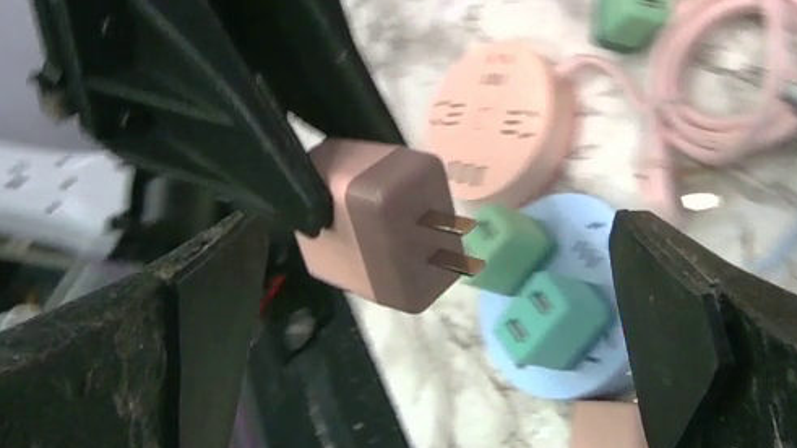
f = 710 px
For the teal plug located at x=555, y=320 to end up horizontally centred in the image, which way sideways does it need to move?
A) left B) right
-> A
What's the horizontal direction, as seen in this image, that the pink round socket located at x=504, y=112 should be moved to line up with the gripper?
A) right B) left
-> B
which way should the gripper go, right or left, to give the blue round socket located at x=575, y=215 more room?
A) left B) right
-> A
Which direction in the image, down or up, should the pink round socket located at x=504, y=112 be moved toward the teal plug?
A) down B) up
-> A
